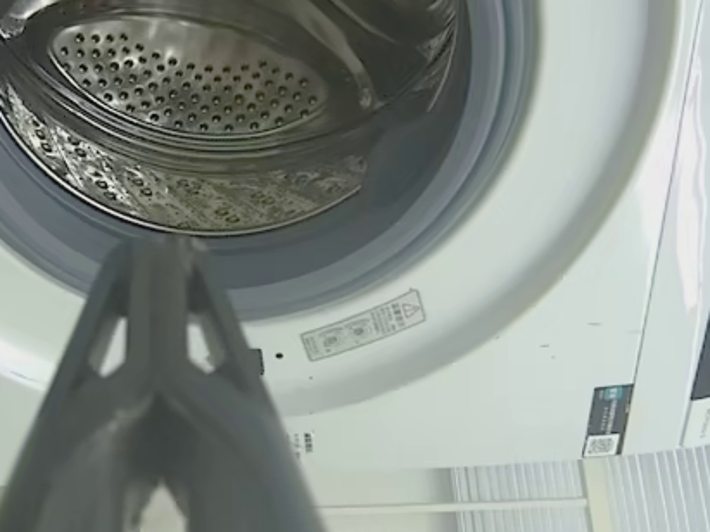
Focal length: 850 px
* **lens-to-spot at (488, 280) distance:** 561 mm
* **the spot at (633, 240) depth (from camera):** 538 mm
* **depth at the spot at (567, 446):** 630 mm
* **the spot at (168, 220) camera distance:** 548 mm
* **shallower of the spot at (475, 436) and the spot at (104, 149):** The spot at (104, 149)
